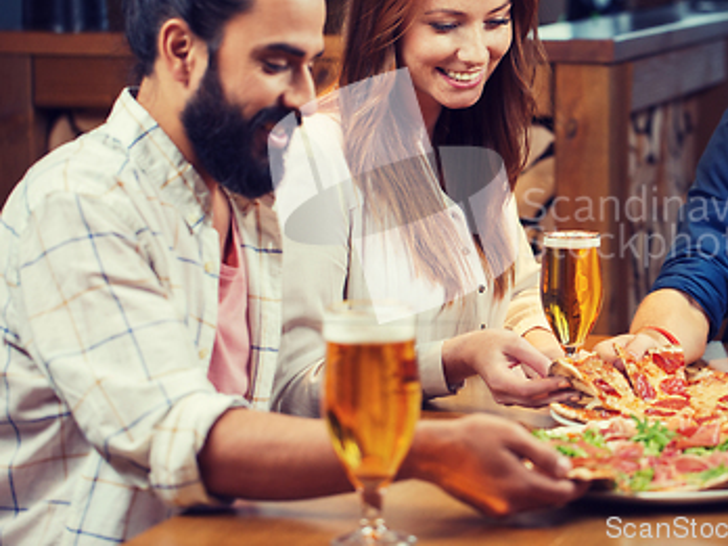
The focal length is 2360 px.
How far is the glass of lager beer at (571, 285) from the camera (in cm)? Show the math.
Endpoints: (571, 231), (571, 354)
Real size ≈ 13.0 cm
Size in the image = 354 − 231 = 123 px
Depth = focal length × real size ÷ size in the image = 2360 × 13.0 ÷ 123 = 249.4 cm
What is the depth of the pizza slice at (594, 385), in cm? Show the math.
Endpoints: (556, 362), (643, 413)
Real size ≈ 10.2 cm
Size in the image = √((643 − 556)² + (413 − 362)²) = 101 px
Depth = focal length × real size ÷ size in the image = 2360 × 10.2 ÷ 101 = 238.3 cm
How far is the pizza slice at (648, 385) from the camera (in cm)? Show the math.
Endpoints: (618, 356), (684, 357)
Real size ≈ 6.9 cm
Size in the image = √((684 − 618)² + (357 − 356)²) = 66 px
Depth = focal length × real size ÷ size in the image = 2360 × 6.9 ÷ 66 = 246.7 cm
